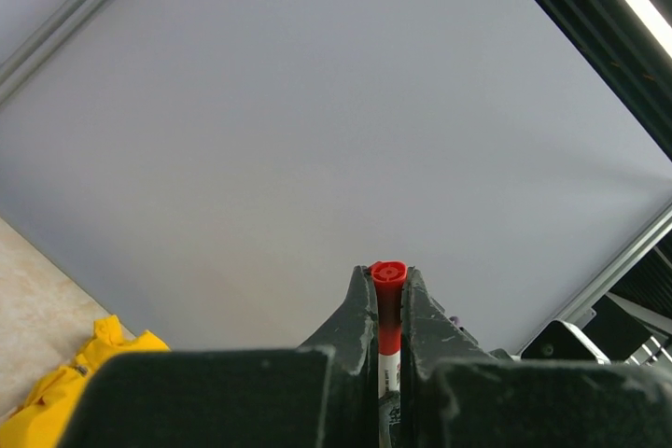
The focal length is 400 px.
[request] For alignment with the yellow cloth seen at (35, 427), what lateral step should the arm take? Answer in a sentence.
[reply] Seen from the wrist camera, the yellow cloth is offset from the fingertips by 2.7 centimetres left.
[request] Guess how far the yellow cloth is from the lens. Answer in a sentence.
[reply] In this image, the depth of the yellow cloth is roughly 3.0 centimetres.
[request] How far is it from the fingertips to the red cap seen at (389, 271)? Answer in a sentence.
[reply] Right now, the red cap is 0.7 centimetres from the gripper tips.
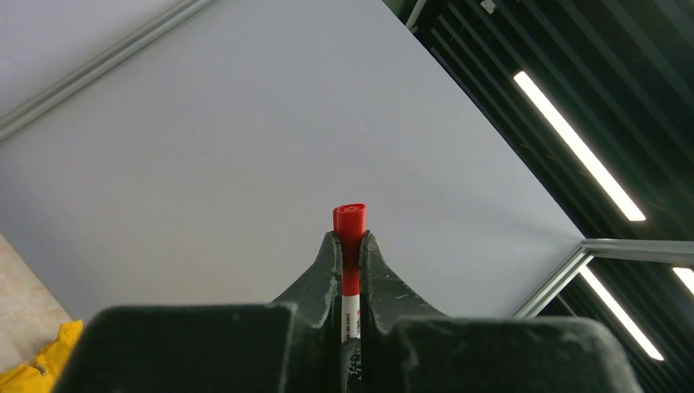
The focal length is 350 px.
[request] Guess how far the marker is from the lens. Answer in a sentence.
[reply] In this image, the depth of the marker is roughly 14.1 centimetres.
